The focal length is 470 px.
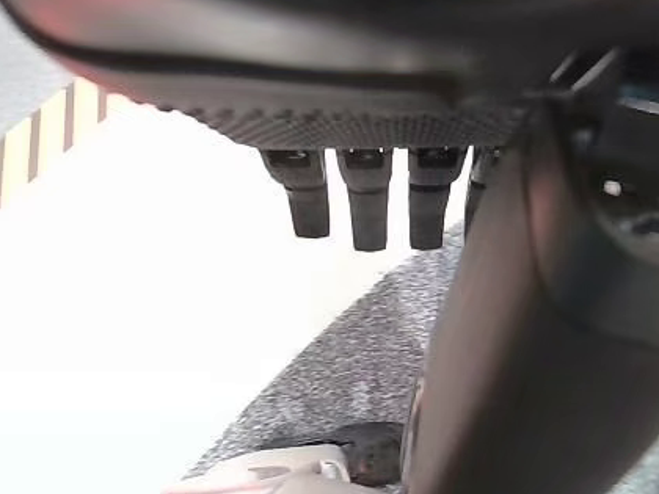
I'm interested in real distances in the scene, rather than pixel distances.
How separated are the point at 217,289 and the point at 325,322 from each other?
151 mm

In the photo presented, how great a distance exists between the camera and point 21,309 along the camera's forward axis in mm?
654

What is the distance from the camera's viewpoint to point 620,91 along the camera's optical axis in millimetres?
55

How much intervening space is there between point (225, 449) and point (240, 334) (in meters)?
0.140

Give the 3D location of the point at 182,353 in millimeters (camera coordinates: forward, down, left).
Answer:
(630, 137, 185)

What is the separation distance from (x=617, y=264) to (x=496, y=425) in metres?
0.039

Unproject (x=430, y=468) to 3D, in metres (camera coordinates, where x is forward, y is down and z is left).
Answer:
(0.096, 0.046, -0.021)

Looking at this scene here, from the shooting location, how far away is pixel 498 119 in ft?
0.236

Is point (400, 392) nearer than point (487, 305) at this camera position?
No

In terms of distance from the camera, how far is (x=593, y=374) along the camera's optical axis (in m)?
0.068

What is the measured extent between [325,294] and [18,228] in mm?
417

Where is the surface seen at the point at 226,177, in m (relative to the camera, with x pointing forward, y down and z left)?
(0.704, -0.098, 0.144)

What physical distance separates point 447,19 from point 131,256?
677 mm

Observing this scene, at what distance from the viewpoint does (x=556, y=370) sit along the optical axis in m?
0.070

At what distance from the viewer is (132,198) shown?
0.696 metres

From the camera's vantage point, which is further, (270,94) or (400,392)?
(400,392)

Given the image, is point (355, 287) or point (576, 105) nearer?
point (576, 105)

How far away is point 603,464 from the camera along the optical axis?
0.245 feet

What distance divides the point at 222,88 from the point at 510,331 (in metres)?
0.056

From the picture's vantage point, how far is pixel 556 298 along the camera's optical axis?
0.212 feet

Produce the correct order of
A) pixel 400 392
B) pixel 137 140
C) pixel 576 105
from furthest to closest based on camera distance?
pixel 137 140, pixel 400 392, pixel 576 105

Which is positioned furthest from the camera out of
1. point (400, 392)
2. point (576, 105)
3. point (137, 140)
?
point (137, 140)

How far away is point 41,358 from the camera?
0.635 metres
